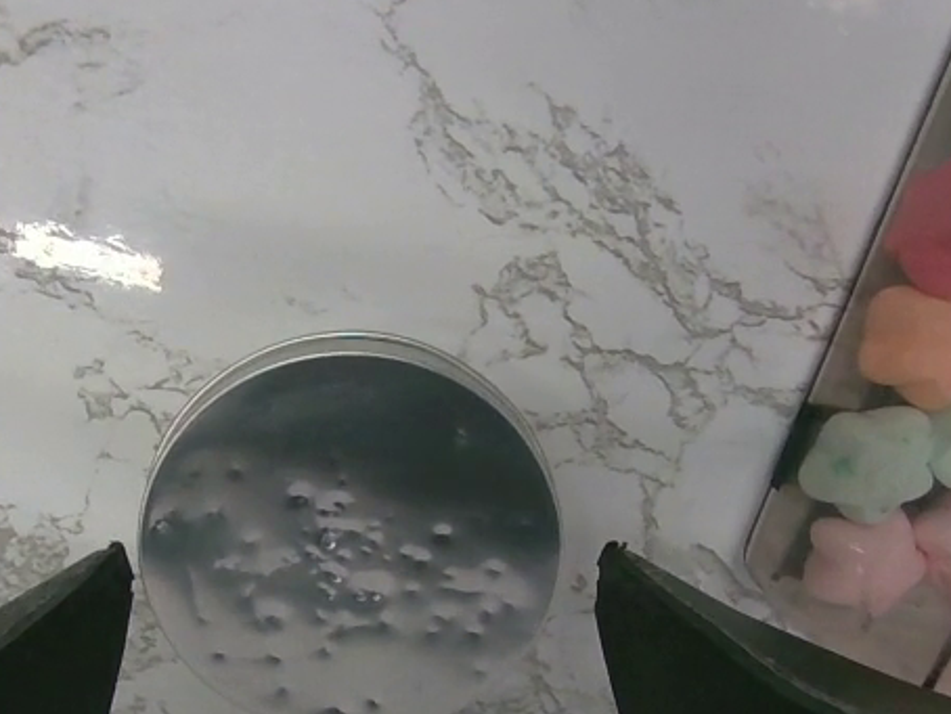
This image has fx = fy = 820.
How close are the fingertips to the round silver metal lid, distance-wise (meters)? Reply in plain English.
Looks like 0.011 m.

